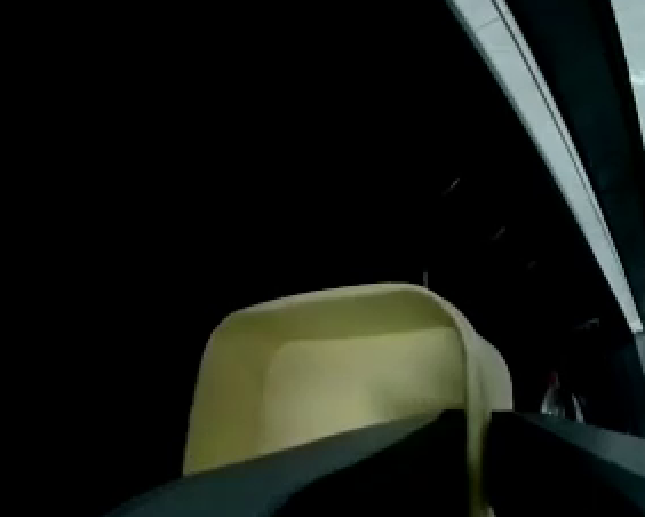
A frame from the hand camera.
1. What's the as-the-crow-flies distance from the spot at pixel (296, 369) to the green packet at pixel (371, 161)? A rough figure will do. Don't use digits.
not in the image
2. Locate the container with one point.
(339, 378)
